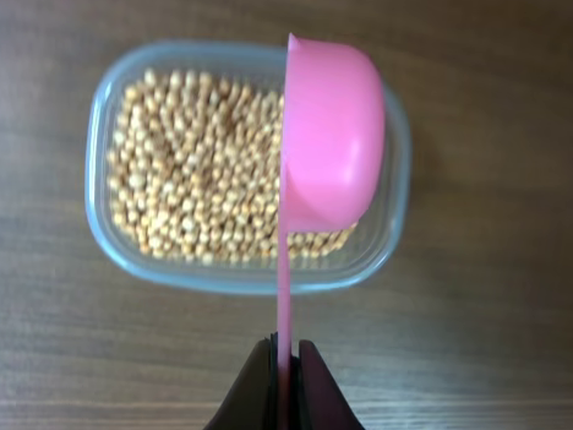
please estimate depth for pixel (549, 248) 32.1 cm
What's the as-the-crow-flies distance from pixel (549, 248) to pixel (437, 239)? 10.2 cm
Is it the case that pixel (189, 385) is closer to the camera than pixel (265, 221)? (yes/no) no
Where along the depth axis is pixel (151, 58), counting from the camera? 18.3 cm
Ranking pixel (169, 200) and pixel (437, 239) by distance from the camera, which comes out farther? pixel (437, 239)
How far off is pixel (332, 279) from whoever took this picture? 21.2 cm
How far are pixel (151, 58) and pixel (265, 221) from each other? 10.3 cm
